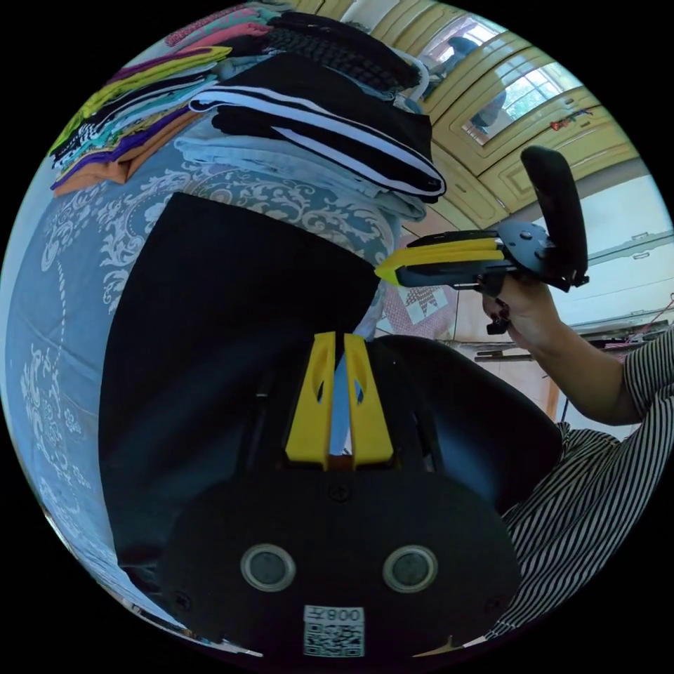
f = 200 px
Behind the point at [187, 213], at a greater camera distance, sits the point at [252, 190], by 0.034 meters.
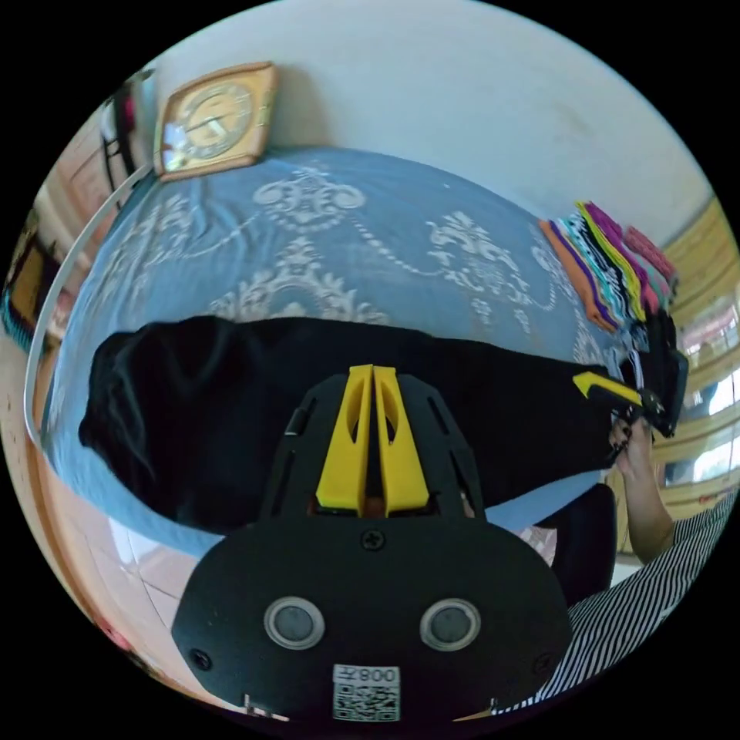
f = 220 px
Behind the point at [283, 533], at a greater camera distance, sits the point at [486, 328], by 0.331 meters.
